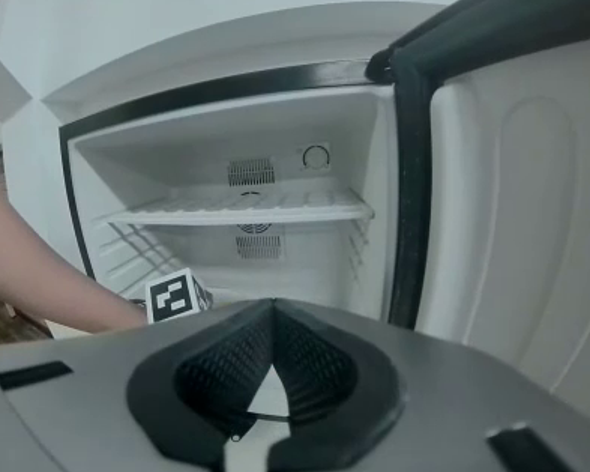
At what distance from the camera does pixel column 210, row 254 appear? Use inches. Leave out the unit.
18.5
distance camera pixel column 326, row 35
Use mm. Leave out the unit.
437
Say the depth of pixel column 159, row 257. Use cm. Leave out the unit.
40.3
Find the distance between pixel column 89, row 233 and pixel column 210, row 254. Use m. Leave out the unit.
0.249
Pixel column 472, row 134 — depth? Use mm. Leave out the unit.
89
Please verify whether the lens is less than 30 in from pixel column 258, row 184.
Yep
